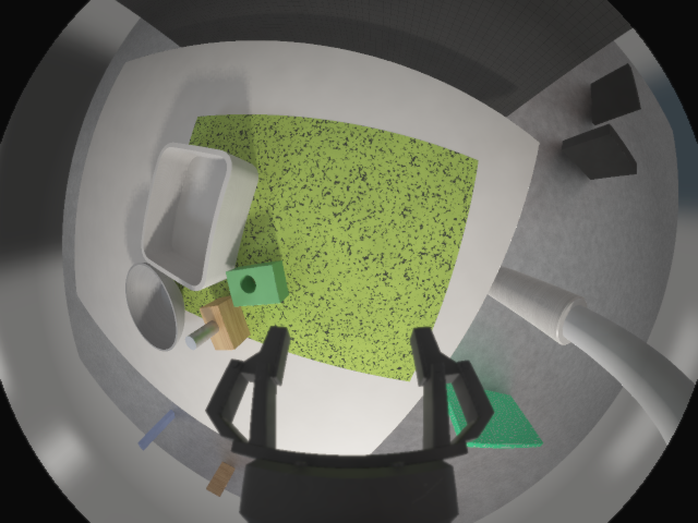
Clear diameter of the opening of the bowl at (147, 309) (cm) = 14.3
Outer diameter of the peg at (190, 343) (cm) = 1.8
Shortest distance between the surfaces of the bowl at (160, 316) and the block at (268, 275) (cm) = 9.5
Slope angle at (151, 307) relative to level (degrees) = 48
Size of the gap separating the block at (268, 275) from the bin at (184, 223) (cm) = 0.6
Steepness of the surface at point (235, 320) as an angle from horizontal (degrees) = 90
